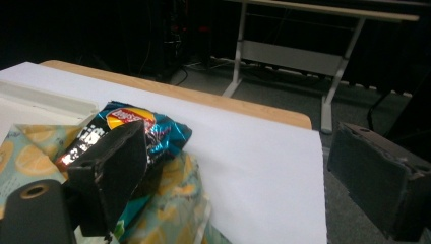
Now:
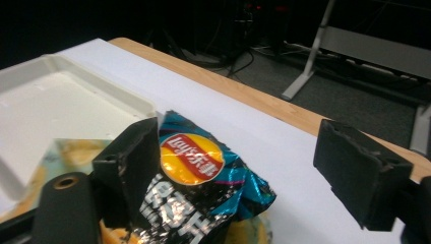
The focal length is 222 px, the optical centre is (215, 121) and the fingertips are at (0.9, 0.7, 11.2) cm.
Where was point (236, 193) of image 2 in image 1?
[166, 137]
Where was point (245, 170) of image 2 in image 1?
[171, 122]
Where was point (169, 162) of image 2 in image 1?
[114, 124]
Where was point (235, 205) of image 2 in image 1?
[166, 144]
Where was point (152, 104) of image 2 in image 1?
[94, 103]
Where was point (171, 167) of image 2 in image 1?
[115, 125]
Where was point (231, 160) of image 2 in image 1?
[160, 118]
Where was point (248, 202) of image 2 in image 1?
[176, 142]
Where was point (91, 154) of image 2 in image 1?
[49, 133]
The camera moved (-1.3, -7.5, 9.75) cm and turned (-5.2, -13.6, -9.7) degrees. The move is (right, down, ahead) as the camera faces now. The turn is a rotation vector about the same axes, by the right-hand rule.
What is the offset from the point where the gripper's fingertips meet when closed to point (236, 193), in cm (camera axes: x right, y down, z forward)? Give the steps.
In image 1: (166, 137)
Lens distortion: small
With the camera's turn undone = (166, 137) rotated by (5.2, 13.6, 9.7) degrees = (219, 113)
Parallax in y = 113 − 193 = -80 px
Pixels from centre = 113 − 121 = -8 px
Depth = (focal length × move down − pixels from centre × move ahead) / parallax = (222 × (-7.5) − (-8) × 9.75) / (-80) = (-1665 − (-78)) / (-80) = -1587 / (-80) = 19.8 cm
Right of the camera = (x − centre x) × depth / focal length = (236 − 215) × 19.8 / 222 = 1.9 cm
Down from the camera = (y − centre y) × depth / focal length = (193 − 121) × 19.8 / 222 = 6.4 cm
Offset = (right, down, depth) − fingertips = (1.9, 6.4, 19.8) − (0.9, 0.7, 11.2) = (1.0, 5.7, 8.6) cm
Between the fingers? no
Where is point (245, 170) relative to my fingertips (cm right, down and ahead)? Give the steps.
In image 1: (171, 122)
Lens distortion: small
With the camera's turn undone = (171, 122) rotated by (5.2, 13.6, 9.7) degrees = (226, 99)
Parallax in y = 99 − 170 = -71 px
Pixels from centre = 99 − 121 = -22 px
Depth = (focal length × move down − pixels from centre × move ahead) / parallax = (222 × (-7.5) − (-22) × 9.75) / (-71) = (-1665 − (-214.5)) / (-71) = -1450.5 / (-71) = 20.4 cm
Right of the camera = (x − centre x) × depth / focal length = (245 − 215) × 20.4 / 222 = 2.8 cm
Down from the camera = (y − centre y) × depth / focal length = (170 − 121) × 20.4 / 222 = 4.5 cm
Offset = (right, down, depth) − fingertips = (2.8, 4.5, 20.4) − (0.9, 0.7, 11.2) = (1.9, 3.8, 9.2) cm
Between the fingers? no
